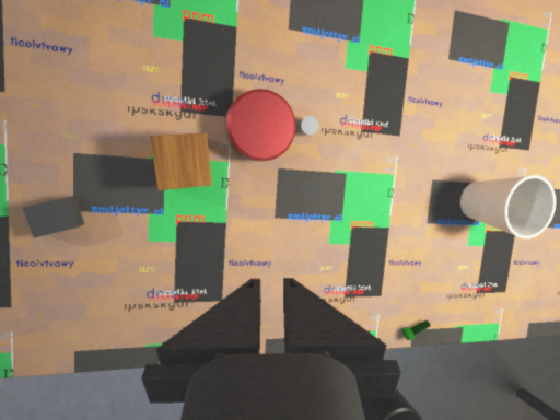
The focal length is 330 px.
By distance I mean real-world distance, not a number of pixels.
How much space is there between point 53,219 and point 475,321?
2.108ft

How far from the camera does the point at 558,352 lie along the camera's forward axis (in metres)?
1.96

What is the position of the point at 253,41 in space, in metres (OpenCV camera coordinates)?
(-0.033, -0.210, 0.407)

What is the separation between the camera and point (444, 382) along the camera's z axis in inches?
69.65

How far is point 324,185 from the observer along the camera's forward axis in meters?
0.46

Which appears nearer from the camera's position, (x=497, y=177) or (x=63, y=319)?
(x=63, y=319)

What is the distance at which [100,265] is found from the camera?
0.40 metres

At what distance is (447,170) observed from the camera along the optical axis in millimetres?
503

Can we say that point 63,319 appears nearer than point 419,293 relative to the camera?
Yes

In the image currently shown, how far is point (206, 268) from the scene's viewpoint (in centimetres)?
43.2

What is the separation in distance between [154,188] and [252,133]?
0.14m

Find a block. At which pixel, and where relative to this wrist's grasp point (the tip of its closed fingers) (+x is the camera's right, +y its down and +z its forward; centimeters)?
(182,161), offset (-10.1, -9.2, 19.0)

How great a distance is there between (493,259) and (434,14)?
1.301 feet

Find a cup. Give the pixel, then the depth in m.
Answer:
[522, 207], 0.485 m

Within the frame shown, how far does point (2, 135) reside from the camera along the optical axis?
356mm

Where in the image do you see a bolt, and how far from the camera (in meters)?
(415, 329), 0.514 meters

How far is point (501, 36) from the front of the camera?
19.45 inches

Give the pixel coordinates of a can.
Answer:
[260,125]

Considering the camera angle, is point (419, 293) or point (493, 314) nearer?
point (419, 293)

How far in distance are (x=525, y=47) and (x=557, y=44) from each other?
64 mm

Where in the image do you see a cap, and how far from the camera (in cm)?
(306, 126), 41.2 cm

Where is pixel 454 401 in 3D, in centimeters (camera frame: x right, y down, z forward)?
(96.4, 106.1, 180.7)
